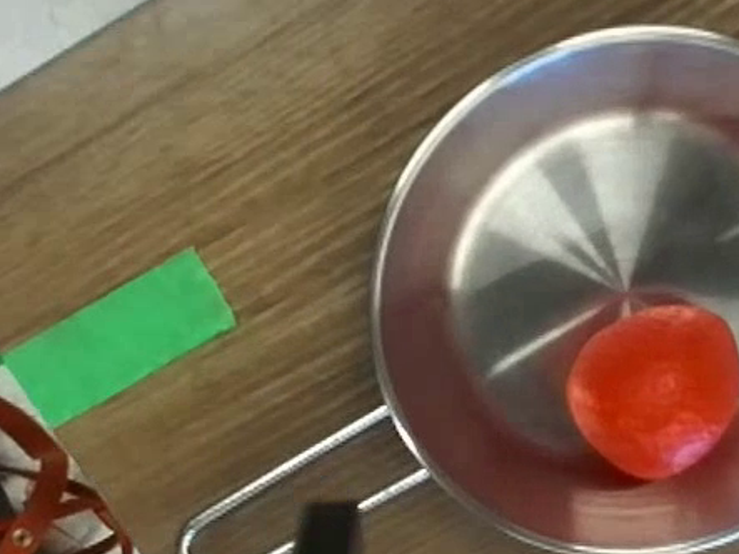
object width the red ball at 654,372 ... 4.9 cm
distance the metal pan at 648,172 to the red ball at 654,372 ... 5.5 cm
